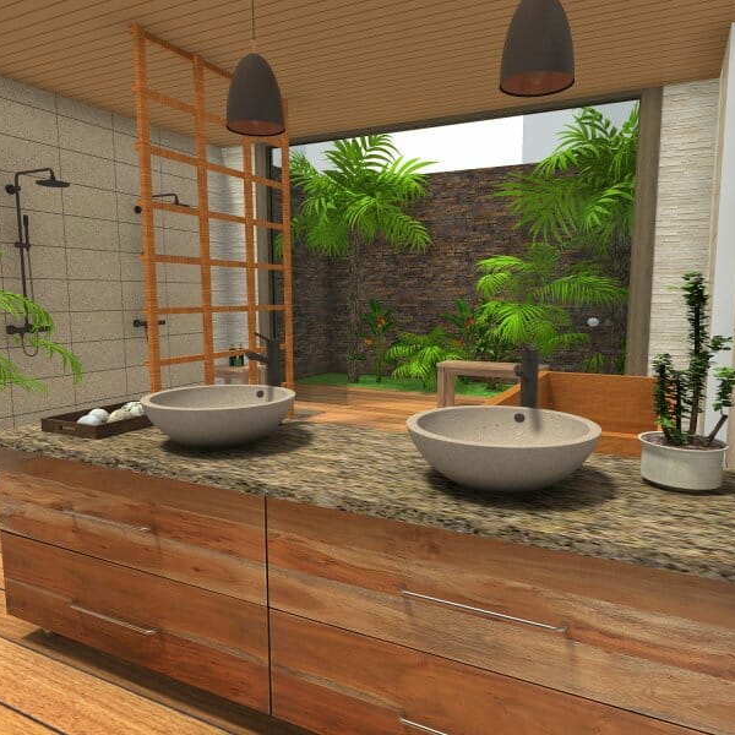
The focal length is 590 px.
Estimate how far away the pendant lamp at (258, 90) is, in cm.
193.8
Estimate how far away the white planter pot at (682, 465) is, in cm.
118.6
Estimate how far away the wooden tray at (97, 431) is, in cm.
176.5
